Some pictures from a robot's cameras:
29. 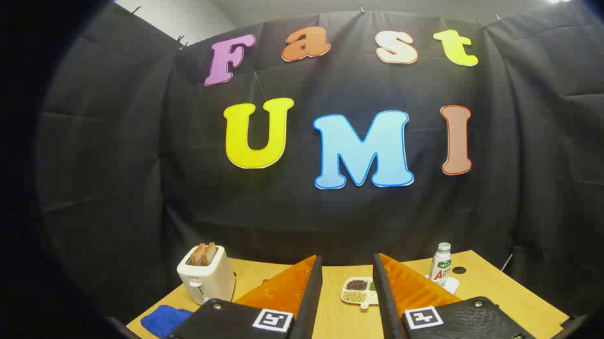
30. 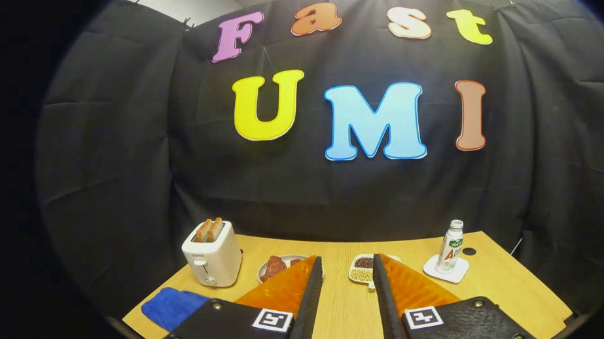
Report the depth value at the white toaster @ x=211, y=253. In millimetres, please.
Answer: 473
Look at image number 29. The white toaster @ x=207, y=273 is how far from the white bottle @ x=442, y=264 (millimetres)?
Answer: 645
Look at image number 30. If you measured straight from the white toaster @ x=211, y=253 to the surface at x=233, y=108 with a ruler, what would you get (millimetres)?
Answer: 630
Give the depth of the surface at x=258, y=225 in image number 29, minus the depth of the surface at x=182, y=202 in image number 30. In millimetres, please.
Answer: -189
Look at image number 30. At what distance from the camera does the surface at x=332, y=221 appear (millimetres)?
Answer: 752
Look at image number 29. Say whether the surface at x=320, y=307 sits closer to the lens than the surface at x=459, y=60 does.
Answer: yes
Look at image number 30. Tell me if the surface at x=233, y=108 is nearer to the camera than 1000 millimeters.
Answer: yes
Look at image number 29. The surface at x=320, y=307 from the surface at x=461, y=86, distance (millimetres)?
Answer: 1096
